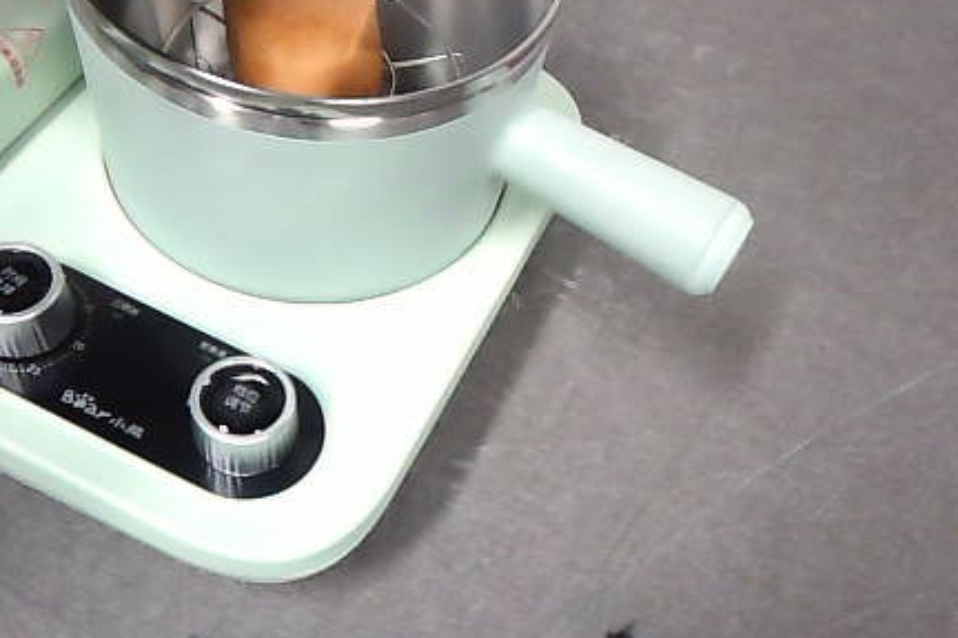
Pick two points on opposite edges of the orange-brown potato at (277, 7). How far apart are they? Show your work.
True size ≈ 4.7 cm
Edges: (225, 7), (375, 7)
Size in the image = 375 − 225 = 150 px
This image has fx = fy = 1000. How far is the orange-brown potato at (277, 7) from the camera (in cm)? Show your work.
Distance from the camera = focal length × true size ÷ size in the image = 1000 × 4.7 ÷ 150 = 31.3 cm
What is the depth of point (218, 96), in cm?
28.4
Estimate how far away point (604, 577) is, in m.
0.375
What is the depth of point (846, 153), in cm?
50.3
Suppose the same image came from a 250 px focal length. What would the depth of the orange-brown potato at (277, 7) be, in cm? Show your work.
Distance from the camera = focal length × true size ÷ size in the image = 250 × 4.7 ÷ 150 = 7.8 cm
